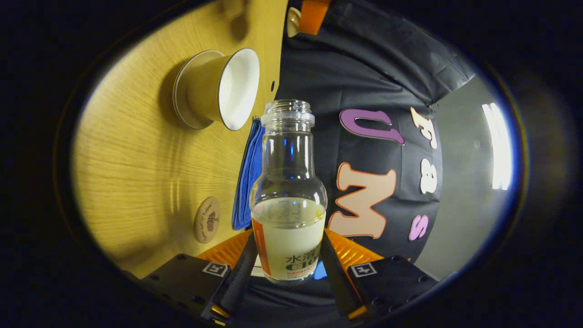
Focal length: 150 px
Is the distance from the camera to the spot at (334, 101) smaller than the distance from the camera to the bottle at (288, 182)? No.
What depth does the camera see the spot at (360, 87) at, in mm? 680 mm.
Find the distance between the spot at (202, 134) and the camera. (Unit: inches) 6.5 in.
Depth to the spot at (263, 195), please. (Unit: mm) 96 mm.
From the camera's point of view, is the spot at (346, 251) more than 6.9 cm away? Yes.
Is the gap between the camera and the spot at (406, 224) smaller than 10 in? No.
